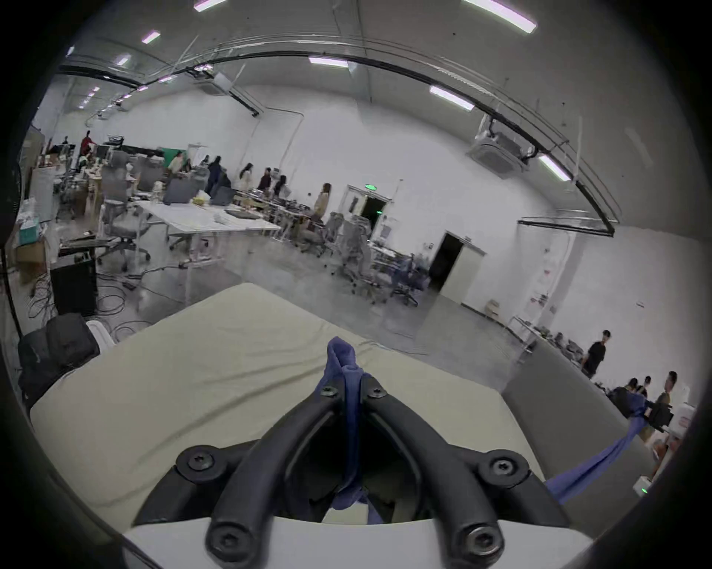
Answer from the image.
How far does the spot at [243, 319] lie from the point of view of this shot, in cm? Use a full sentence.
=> From where the picture was taken, the spot at [243, 319] is about 91.9 centimeters away.
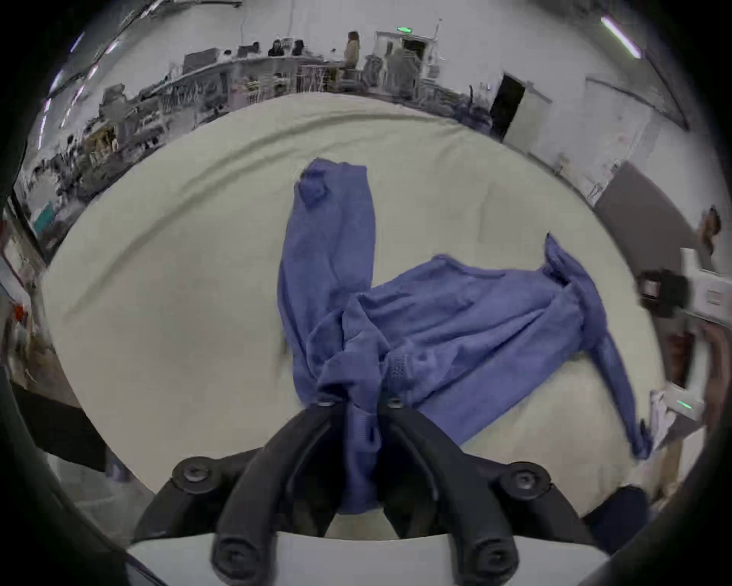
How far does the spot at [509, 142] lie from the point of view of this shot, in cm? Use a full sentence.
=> From where the picture was taken, the spot at [509, 142] is about 443.5 centimeters away.
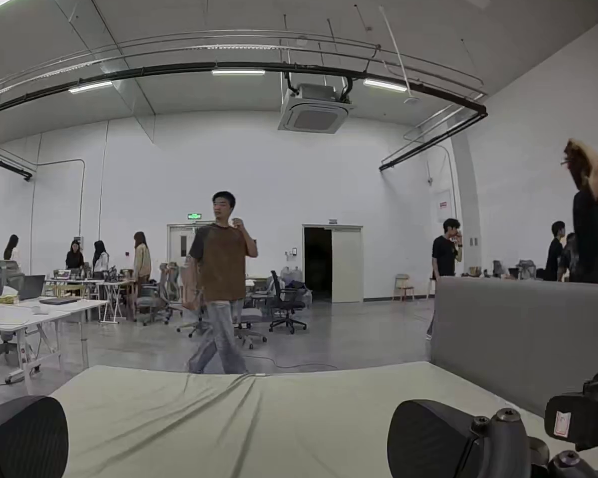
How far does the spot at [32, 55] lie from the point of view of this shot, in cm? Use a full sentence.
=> From where the picture was taken, the spot at [32, 55] is about 295.0 centimeters away.
